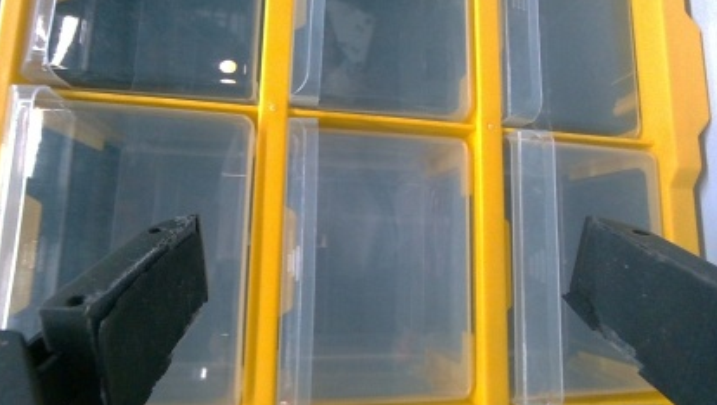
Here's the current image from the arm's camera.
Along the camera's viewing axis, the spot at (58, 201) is 13.9 centimetres out.
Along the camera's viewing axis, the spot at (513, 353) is 15.7 centimetres out.
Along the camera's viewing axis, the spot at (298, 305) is 14.4 centimetres out.
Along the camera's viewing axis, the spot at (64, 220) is 14.1 centimetres out.
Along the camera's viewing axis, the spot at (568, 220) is 17.2 centimetres out.
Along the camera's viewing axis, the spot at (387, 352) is 15.3 centimetres out.
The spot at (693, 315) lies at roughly 6.6 centimetres from the camera.
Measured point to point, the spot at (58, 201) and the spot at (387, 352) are 14.0 centimetres apart.
